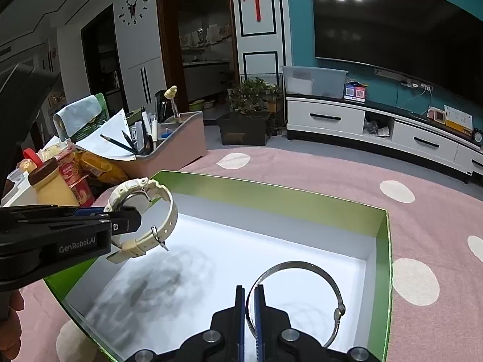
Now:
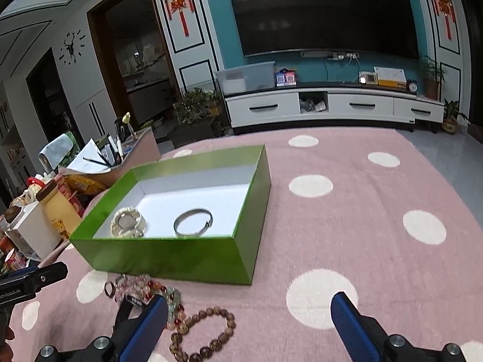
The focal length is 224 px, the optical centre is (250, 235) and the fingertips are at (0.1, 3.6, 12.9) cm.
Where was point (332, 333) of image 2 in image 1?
out of view
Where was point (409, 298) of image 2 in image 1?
out of view
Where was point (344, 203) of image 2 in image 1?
[449, 325]
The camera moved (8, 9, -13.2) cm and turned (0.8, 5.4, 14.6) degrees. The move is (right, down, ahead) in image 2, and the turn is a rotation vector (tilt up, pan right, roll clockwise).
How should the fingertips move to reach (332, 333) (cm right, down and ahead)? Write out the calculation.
Same point in image 1: out of view, so can't triangulate
Depth: about 18.0 cm
Right of the camera: about 7.4 cm
Down from the camera: about 8.9 cm
From the fingertips = (right, down, depth) - fingertips = (7.4, 8.9, 18.0) - (0.1, 3.6, 12.9) = (7.3, 5.3, 5.1) cm
Between the fingers? no
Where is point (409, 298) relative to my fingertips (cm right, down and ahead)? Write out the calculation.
Same point in image 1: out of view, so can't triangulate
Depth: about 18.1 cm
Right of the camera: about 16.4 cm
Down from the camera: about 6.5 cm
From the fingertips = (right, down, depth) - fingertips = (16.4, 6.5, 18.1) - (0.1, 3.6, 12.9) = (16.3, 2.9, 5.2) cm
Between the fingers? no
